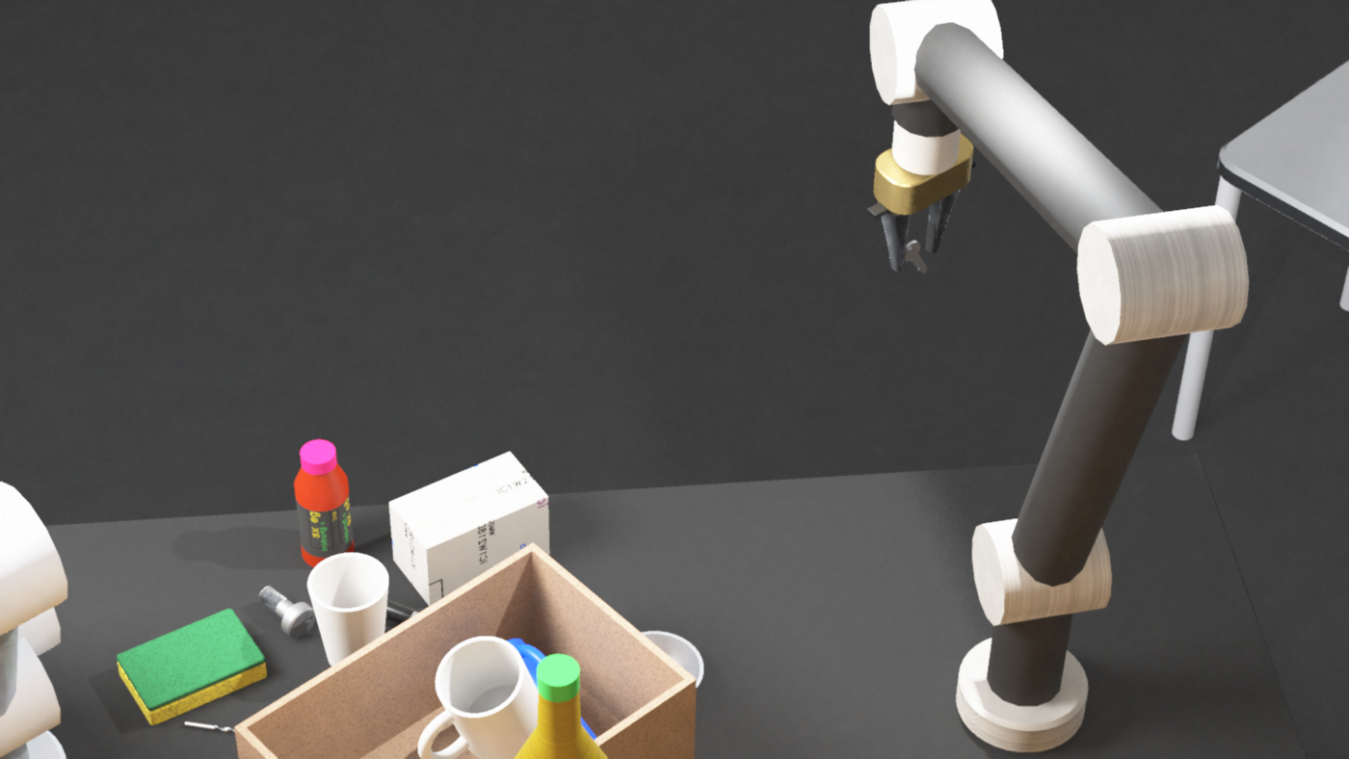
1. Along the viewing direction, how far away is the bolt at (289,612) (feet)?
Depth: 7.5ft.
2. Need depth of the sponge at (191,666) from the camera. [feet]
Close to 7.4ft.
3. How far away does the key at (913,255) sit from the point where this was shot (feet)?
Around 7.8ft.
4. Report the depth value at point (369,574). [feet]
Estimated at 7.4ft.
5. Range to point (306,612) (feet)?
Its depth is about 7.5ft.
